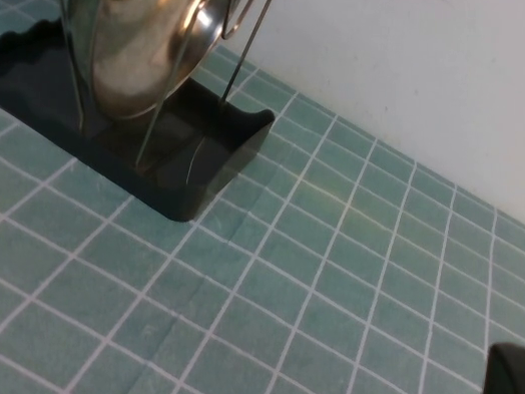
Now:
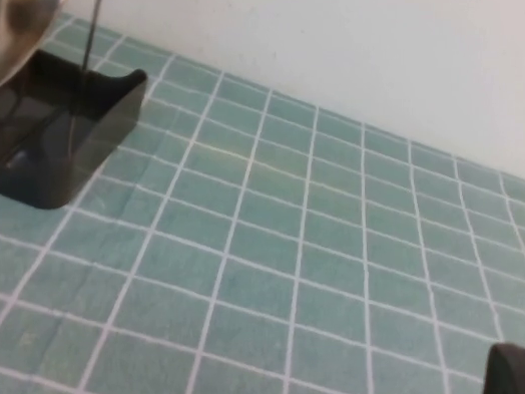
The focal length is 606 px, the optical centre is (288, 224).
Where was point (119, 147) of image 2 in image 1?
[239, 175]
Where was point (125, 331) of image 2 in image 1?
[222, 340]
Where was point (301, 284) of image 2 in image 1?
[370, 330]
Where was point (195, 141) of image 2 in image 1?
[303, 179]
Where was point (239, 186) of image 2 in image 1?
[334, 228]
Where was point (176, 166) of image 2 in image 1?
[283, 200]
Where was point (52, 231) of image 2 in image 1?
[178, 241]
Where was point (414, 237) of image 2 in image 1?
[482, 306]
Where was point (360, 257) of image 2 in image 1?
[428, 316]
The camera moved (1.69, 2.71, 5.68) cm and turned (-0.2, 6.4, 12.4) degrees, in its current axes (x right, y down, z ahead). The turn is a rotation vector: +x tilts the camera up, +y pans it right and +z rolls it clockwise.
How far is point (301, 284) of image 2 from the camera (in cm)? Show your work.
In image 1: (370, 330)
Lens distortion: small
Without the rotation = (370, 330) rotated by (0.2, -6.4, -12.4) degrees = (323, 314)
Parallax in y = 314 - 284 = 30 px
Pixels from centre = 314 - 224 = 90 px
Depth = (focal length * move down - pixels from centre * move ahead) / parallax = (606 * 2.71 - 90 * 5.68) / 30 = (1642.26 - 511.2) / 30 = 1131.06 / 30 = 37.7 cm
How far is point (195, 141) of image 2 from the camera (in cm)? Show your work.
In image 1: (303, 179)
Lens distortion: small
Without the rotation = (303, 179) rotated by (0.2, -6.4, -12.4) degrees = (225, 182)
Parallax in y = 182 - 141 = 41 px
Pixels from centre = 182 - 224 = -42 px
Depth = (focal length * move down - pixels from centre * move ahead) / parallax = (606 * 2.71 - (-42) * 5.68) / 41 = (1642.26 - (-238.56)) / 41 = 1880.82 / 41 = 45.9 cm
